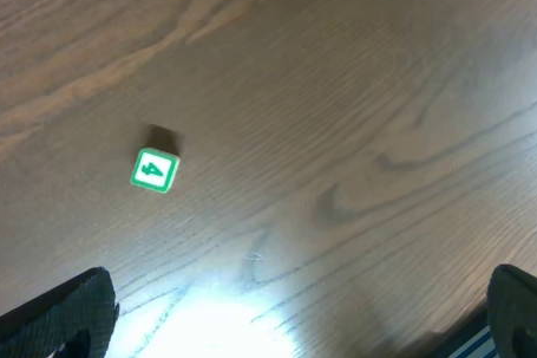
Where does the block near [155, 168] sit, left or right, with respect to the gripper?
Left.
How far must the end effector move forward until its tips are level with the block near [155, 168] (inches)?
8.0 inches.
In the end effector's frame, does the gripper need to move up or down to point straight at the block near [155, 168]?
Down.
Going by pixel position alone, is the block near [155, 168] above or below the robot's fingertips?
Above.
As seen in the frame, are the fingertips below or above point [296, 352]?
Above.
